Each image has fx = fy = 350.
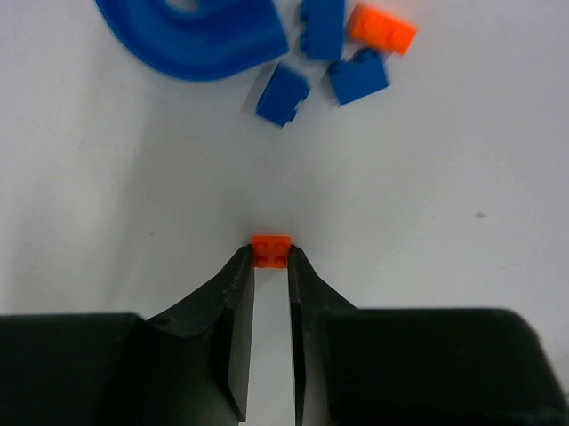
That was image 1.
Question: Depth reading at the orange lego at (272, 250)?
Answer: around 0.144m

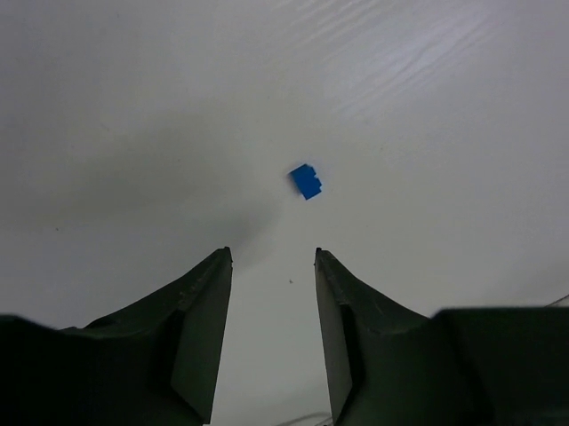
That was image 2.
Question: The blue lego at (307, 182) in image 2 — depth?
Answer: around 0.182m

